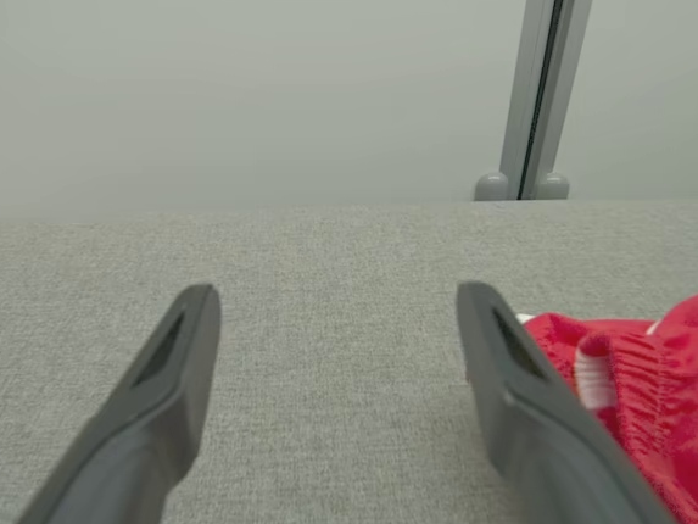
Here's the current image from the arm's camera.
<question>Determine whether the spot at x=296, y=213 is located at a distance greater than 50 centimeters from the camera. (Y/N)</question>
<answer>N</answer>
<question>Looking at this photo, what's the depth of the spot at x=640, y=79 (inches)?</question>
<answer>26 inches</answer>
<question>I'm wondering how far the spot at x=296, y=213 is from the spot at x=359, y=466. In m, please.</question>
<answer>0.20 meters</answer>
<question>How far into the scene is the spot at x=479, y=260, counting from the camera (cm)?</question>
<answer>32 centimeters</answer>
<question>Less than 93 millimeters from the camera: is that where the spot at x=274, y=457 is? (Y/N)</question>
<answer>N</answer>
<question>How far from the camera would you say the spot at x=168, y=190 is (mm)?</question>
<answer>720 millimeters</answer>
